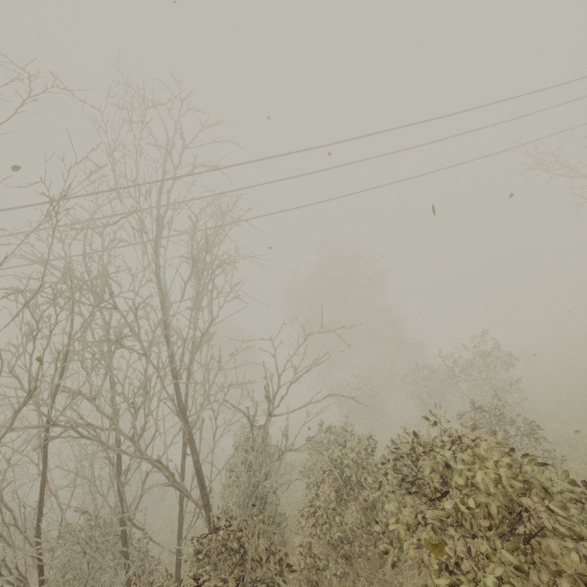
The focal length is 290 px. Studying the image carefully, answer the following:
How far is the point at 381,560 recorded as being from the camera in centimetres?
680

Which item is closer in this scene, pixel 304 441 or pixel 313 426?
pixel 304 441

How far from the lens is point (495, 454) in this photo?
388 centimetres

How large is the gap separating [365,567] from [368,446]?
2.73 meters

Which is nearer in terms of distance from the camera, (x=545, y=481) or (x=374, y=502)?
(x=545, y=481)

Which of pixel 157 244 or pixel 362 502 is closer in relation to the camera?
pixel 362 502

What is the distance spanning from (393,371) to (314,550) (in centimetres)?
1961

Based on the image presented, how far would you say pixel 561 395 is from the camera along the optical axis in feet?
49.1

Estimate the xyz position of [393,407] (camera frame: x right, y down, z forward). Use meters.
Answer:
(9.88, 11.23, 28.86)

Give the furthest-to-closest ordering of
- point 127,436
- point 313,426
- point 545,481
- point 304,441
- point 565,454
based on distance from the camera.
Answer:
point 313,426
point 304,441
point 565,454
point 127,436
point 545,481

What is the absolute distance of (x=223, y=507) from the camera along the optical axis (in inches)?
225

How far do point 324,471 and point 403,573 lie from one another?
249cm

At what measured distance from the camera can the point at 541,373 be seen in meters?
21.7

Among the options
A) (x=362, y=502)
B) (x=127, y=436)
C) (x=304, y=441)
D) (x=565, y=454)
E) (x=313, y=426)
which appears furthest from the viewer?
(x=313, y=426)

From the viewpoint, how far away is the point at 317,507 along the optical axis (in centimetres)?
679

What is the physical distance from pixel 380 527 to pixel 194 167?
31.5 ft

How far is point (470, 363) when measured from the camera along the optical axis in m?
14.4
